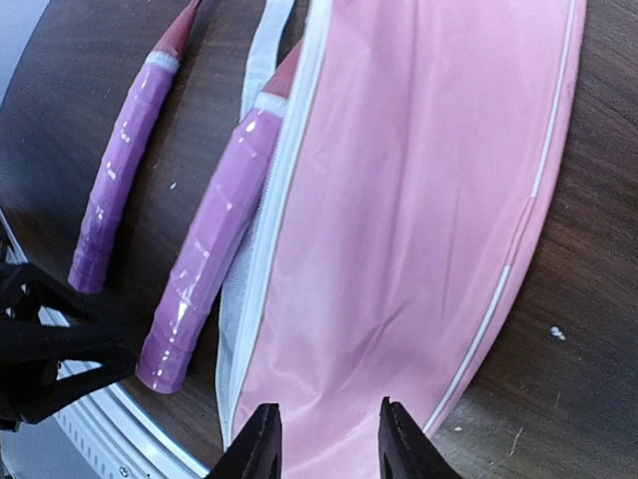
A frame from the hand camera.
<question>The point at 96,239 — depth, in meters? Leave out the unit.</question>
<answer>0.187</answer>
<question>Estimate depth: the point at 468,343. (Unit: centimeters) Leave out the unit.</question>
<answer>12.9</answer>
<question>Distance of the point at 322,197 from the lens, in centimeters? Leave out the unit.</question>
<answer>13.9</answer>
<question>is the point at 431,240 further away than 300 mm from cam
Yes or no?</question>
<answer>no</answer>
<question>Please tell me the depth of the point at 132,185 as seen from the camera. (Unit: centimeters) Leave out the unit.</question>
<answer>20.6</answer>
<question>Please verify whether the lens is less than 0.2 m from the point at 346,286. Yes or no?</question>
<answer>yes</answer>
